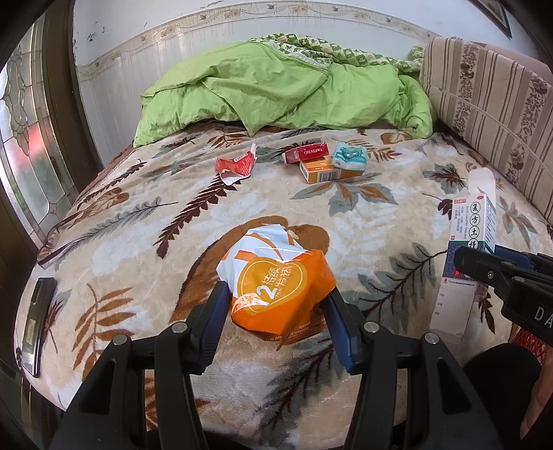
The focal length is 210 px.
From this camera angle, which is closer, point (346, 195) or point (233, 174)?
point (346, 195)

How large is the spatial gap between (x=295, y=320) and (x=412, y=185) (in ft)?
1.113

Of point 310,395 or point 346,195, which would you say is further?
point 346,195

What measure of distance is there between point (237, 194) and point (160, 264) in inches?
6.09

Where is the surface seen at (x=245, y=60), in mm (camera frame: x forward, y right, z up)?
(480, -92, 510)

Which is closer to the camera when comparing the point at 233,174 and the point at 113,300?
the point at 113,300

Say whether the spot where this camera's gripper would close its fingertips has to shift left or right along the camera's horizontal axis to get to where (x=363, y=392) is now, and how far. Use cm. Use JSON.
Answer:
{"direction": "right", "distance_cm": 2.6}

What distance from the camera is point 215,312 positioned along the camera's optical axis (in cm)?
8.9

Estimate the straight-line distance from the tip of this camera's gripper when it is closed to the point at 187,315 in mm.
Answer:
90

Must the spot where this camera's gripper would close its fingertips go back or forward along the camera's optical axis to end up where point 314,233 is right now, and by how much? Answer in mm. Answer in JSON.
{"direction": "forward", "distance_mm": 105}

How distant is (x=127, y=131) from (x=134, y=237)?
0.933 meters

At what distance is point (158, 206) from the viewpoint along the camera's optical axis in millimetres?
305

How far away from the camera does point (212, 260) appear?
0.209 metres

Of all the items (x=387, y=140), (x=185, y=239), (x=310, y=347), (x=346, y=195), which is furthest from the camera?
(x=387, y=140)

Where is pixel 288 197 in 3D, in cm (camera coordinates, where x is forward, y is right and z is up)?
(29.8, 1.7, 4.7)

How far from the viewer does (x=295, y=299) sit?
8.5 cm

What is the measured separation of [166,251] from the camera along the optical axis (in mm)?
222

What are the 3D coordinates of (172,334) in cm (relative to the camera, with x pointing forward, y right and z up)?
(6.9, -4.1, -4.0)

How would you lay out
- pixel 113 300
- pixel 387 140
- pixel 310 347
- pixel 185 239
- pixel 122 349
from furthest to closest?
pixel 387 140 → pixel 185 239 → pixel 113 300 → pixel 310 347 → pixel 122 349

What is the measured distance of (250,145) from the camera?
0.475 metres

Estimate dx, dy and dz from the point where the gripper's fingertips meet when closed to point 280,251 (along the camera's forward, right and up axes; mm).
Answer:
(-22, 3, 24)

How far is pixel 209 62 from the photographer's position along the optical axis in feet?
1.550

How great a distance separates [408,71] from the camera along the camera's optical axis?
0.553 meters

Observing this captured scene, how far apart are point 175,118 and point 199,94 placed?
4.27 inches

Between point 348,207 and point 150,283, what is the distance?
0.842ft

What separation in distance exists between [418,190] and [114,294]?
17.70 inches

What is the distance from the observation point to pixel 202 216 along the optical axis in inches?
10.78
